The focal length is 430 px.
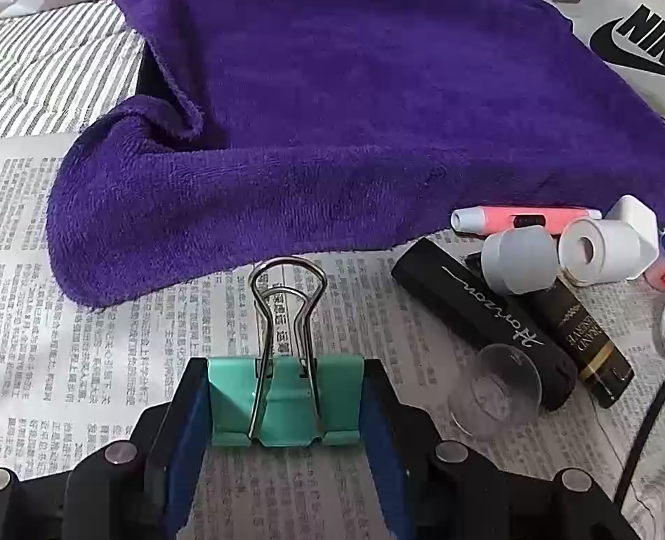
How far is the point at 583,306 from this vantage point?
0.554ft

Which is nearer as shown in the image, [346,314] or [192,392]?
[192,392]

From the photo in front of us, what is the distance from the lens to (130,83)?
20.3 centimetres

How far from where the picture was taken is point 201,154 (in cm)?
12.5

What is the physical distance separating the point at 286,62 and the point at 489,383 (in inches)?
7.66

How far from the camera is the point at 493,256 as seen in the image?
0.468 feet

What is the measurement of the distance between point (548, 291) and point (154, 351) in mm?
146

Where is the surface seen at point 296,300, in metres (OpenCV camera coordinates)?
(-0.012, 0.010, 0.144)

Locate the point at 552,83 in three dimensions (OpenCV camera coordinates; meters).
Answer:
(0.177, -0.143, 0.285)

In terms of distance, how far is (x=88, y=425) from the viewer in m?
0.106

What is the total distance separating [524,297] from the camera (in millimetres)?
155

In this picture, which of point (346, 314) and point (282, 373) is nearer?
point (282, 373)

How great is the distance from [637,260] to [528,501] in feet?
0.483

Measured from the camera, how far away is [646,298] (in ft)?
0.591

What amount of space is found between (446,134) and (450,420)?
144 mm

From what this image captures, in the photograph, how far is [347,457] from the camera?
11.7cm

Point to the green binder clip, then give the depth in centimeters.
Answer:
[288,402], 10.7 centimeters

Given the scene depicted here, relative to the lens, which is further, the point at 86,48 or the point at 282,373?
the point at 86,48
